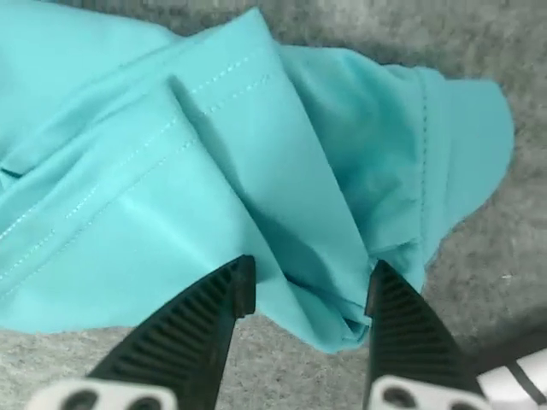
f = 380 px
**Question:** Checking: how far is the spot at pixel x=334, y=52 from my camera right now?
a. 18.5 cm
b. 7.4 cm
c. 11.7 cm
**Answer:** c

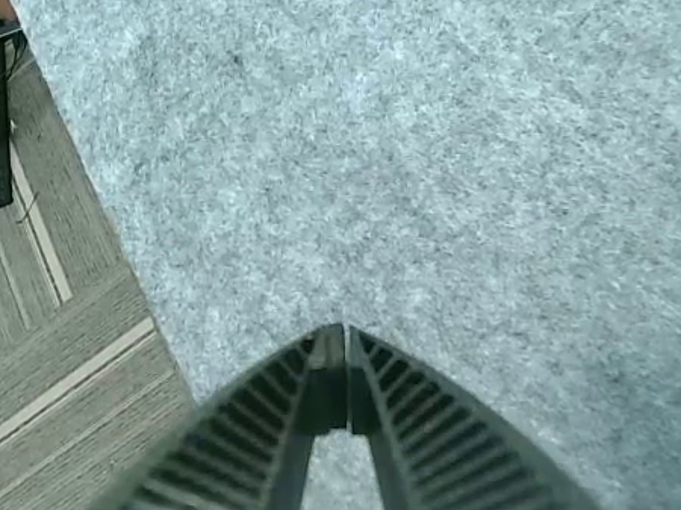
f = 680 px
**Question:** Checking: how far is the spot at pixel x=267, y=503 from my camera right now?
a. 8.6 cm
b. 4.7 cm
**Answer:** a

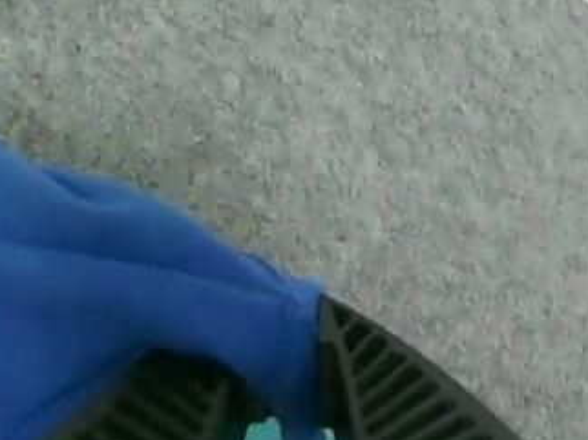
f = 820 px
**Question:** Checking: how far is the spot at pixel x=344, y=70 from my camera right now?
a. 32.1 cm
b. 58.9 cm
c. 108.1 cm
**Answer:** a

